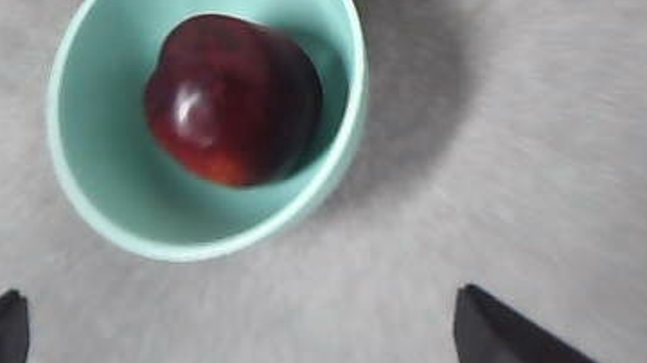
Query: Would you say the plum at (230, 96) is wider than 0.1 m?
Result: No
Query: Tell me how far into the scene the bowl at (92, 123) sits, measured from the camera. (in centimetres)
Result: 31.6 cm
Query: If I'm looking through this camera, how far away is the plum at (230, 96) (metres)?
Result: 0.263 m
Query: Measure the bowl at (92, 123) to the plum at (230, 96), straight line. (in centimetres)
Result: 7.7 cm
